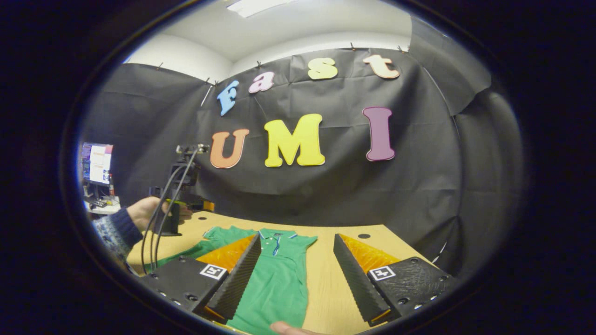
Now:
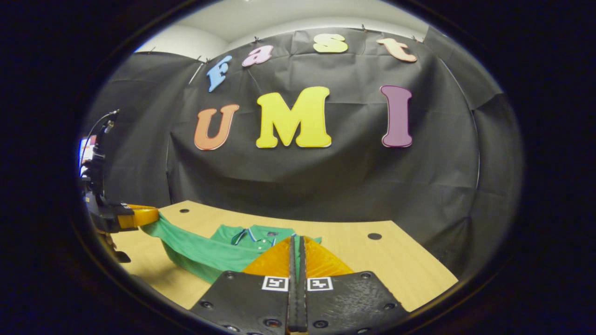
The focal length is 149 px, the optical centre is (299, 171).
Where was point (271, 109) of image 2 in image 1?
[276, 134]
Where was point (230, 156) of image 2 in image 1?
[243, 173]
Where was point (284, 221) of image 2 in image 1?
[289, 226]
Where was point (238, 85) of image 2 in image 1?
[247, 110]
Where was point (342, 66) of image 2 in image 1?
[332, 92]
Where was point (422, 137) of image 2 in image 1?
[404, 149]
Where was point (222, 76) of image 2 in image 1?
[232, 101]
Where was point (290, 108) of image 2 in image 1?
[292, 133]
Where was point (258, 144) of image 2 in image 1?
[266, 164]
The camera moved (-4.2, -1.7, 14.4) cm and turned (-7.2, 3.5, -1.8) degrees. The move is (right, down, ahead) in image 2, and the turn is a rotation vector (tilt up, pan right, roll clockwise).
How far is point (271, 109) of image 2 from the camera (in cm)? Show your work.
In image 1: (276, 134)
Lens distortion: too large to triangulate
Depth ≈ 65.3 cm
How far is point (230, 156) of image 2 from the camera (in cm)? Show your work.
In image 1: (243, 173)
Lens distortion: too large to triangulate
Depth ≈ 70.6 cm
